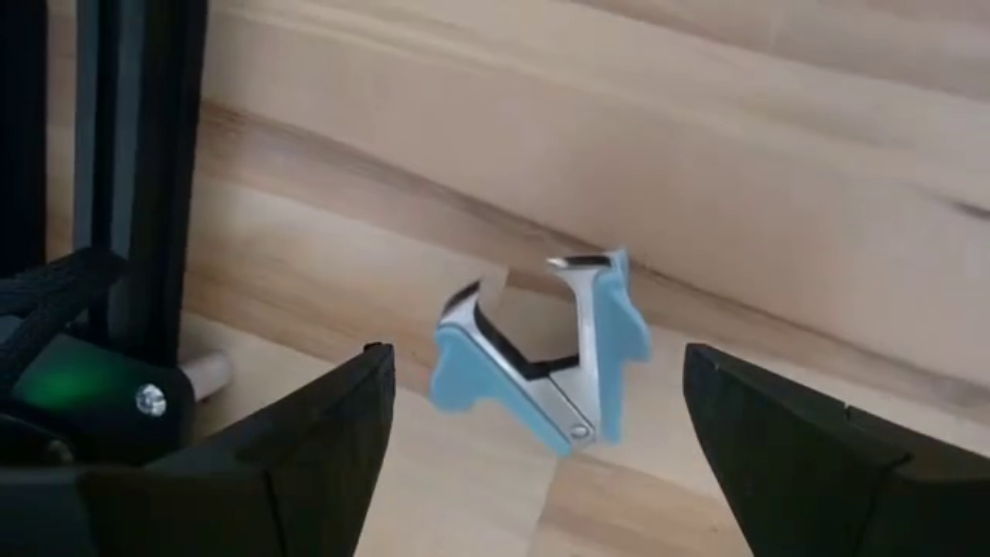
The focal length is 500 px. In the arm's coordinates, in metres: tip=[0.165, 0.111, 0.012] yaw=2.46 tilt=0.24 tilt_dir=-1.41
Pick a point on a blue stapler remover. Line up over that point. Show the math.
Blue stapler remover: at (543, 369)
Where the gripper would land: (555, 332)
Offset right in the image ≈ -0.002 m
Offset up in the image ≈ -0.004 m
Image right, in the arm's axes = (cos(yaw), sin(yaw)) = (cos(2.46), sin(2.46)) = (-0.777, 0.630)
Image up, in the arm's axes = (-sin(yaw), cos(yaw)) = (-0.630, -0.777)
Move = offset right · image right + offset up · image up = -0.002 · (-0.777, 0.630) + (-0.004) · (-0.630, -0.777) = (0.004, 0.002) m
Target = tip + move = (0.165, 0.111) + (0.004, 0.002) = (0.169, 0.113) m
Length of the move = √(0.004² + 0.002²) = 0.004 m
Lined up before moving (within 0.02 m)? 0.004 < 0.02, so yes
